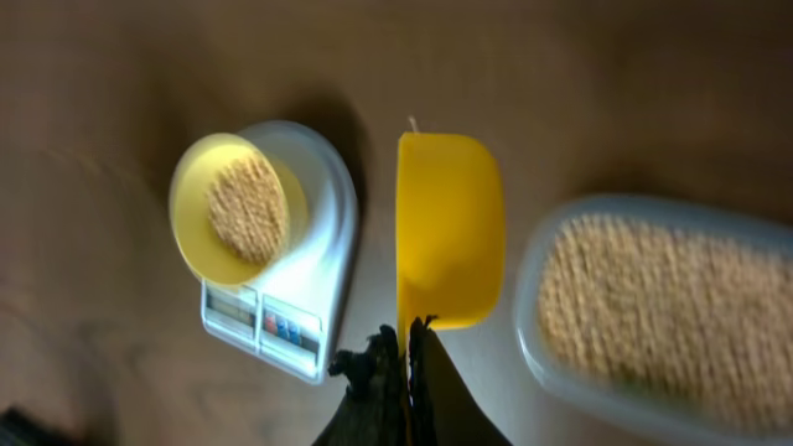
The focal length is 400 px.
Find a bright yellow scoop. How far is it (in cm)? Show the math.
Pixel: (450, 196)
Endpoints: (451, 135), (451, 327)
Size in the image = 327 − 135 = 192 px
Physical size ≈ 5.5 cm
Distance from the camera = focal length × physical size / size in the image = 400 × 5.5 / 192 = 11.5 cm
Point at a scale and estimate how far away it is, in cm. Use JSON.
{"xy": [274, 317], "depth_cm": 38.1}
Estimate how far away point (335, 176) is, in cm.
33.6
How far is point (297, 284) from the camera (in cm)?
36.3
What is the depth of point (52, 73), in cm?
51.6
